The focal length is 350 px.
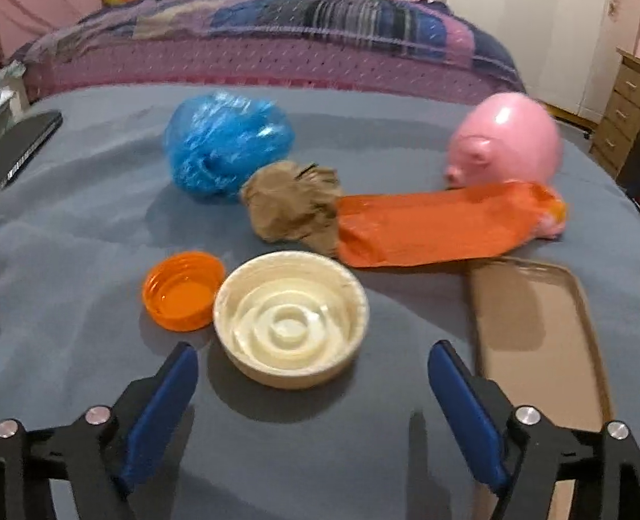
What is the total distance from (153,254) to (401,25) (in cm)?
104.0

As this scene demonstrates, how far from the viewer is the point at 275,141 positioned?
18.8 cm

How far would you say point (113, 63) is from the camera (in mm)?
997

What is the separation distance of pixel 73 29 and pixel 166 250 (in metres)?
1.718

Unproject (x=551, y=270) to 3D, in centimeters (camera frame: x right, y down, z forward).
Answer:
(13.6, 0.7, 17.4)

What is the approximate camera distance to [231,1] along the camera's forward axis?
109.8 cm

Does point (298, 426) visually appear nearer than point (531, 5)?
Yes

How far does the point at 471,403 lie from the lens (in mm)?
78

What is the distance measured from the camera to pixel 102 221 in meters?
0.189

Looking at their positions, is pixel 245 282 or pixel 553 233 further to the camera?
pixel 553 233

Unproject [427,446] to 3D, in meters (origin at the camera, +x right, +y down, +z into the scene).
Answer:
(0.040, 0.070, 0.115)

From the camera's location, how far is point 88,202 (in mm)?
201

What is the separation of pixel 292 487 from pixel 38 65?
1.788 metres

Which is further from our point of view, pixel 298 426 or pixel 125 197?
pixel 125 197

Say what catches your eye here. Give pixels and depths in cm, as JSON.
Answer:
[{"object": "pink piggy bank", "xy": [510, 143], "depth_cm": 17.8}, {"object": "blue plastic bag", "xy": [228, 146], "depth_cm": 17.9}, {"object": "flat brown tray", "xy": [538, 331], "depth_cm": 14.9}, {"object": "orange cap", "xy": [182, 291], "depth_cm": 15.1}, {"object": "orange wrapper", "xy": [441, 225], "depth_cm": 17.2}, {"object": "round cream lid", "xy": [290, 325], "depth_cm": 13.9}]

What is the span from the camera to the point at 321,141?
0.254 meters

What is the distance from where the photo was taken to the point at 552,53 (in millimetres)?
1717

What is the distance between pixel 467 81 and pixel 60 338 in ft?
3.620
